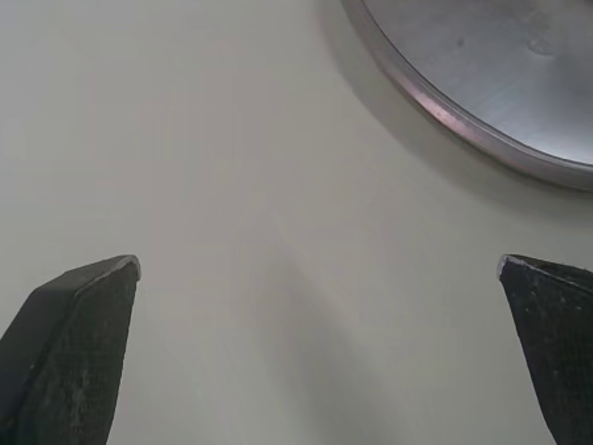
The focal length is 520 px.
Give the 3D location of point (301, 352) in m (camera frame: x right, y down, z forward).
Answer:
(0.002, 0.043, 0.173)

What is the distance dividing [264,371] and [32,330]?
0.379 ft

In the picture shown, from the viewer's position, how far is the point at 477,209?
178 mm

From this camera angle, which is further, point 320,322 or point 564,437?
point 320,322

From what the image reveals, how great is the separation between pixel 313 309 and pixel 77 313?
114 mm

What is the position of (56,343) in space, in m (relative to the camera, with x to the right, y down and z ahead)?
(-0.030, 0.015, 0.063)

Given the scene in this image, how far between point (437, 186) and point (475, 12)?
8.1cm

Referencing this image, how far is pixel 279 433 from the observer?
0.164 metres

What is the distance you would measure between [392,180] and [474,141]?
31mm

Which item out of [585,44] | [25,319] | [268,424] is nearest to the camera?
[25,319]

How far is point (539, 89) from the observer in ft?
0.642

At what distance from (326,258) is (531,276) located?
0.096 metres

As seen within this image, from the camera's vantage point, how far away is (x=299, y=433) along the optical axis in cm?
16.3

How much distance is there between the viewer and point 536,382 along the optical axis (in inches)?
3.55

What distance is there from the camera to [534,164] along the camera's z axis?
0.166 metres

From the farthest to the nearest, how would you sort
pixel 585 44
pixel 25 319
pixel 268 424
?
pixel 585 44
pixel 268 424
pixel 25 319

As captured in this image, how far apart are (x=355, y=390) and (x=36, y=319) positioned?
11.9 cm

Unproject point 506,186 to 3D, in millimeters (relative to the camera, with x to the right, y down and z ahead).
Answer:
(71, -12, 179)

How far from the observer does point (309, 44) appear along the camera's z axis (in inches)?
8.64

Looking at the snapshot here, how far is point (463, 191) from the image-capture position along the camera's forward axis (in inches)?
7.15

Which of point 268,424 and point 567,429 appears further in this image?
point 268,424

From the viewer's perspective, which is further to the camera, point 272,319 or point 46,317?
point 272,319

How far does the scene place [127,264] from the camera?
0.096 metres
